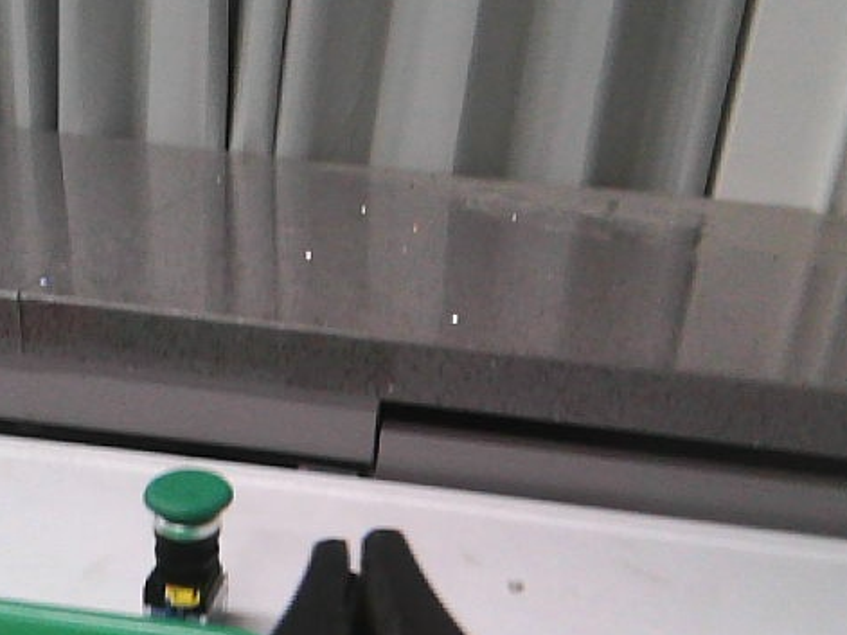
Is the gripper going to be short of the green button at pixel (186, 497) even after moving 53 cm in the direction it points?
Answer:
no
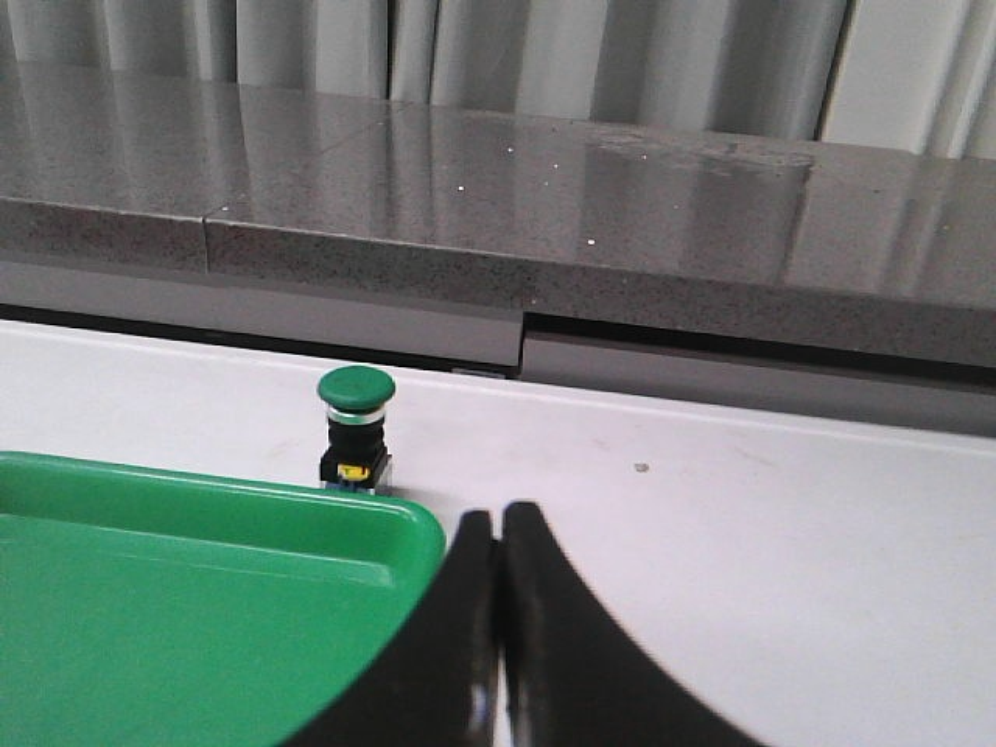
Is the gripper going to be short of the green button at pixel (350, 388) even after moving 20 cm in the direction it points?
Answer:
yes
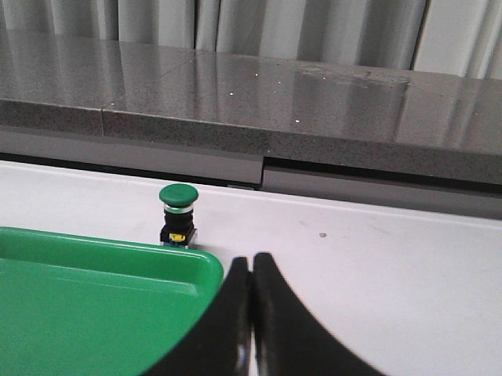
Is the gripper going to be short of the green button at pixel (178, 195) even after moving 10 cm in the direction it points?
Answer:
yes
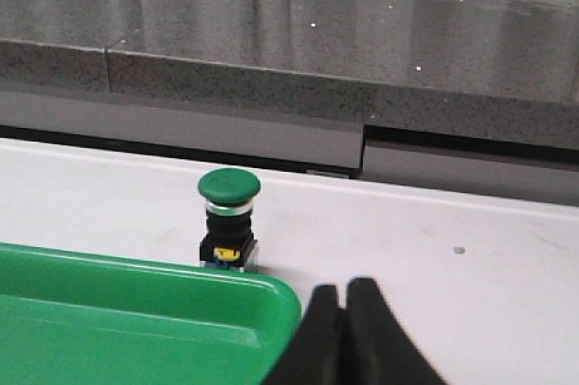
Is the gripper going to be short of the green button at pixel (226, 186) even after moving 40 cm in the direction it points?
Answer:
no
